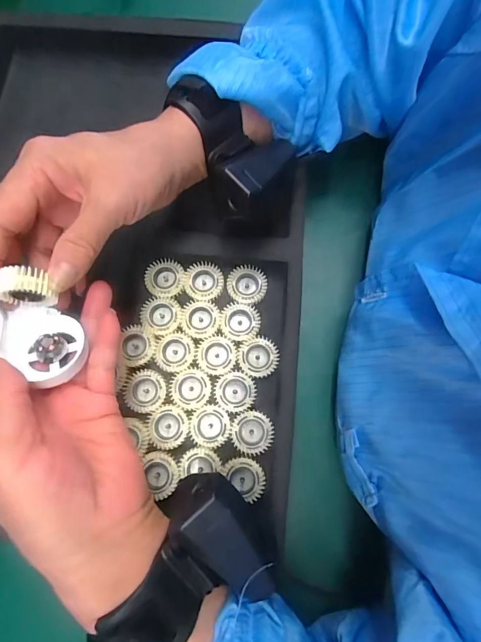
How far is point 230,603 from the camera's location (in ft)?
0.66

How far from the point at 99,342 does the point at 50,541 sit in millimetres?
105

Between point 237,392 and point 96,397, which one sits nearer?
point 96,397

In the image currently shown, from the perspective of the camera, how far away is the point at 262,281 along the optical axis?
0.996 ft

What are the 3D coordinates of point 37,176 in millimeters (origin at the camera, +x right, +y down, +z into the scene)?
(-109, -77, 203)

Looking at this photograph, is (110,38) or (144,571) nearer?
(144,571)

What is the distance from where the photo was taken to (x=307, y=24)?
0.870 ft

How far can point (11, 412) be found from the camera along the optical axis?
0.602ft

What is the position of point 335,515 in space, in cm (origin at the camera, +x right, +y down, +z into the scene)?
(7.5, 15.4, 30.0)

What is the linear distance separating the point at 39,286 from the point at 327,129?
0.22m

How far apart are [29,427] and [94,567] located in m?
0.07

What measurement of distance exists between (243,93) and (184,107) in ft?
0.12

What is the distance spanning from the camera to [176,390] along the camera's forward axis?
28.4 cm

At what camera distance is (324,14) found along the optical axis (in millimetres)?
263

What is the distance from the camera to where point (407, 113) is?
0.27m

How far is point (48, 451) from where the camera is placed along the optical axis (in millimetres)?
179

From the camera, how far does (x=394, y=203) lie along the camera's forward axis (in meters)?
0.28

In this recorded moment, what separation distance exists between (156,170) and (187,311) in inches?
4.46

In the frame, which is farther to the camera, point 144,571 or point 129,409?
point 129,409

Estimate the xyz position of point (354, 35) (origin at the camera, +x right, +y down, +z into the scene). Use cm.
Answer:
(8.0, -20.0, 26.5)

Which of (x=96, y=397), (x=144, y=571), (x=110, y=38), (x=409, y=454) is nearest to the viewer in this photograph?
(x=144, y=571)

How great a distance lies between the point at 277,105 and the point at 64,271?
17.1 cm

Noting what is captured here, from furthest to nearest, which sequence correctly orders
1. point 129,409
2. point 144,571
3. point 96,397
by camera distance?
point 129,409 → point 96,397 → point 144,571
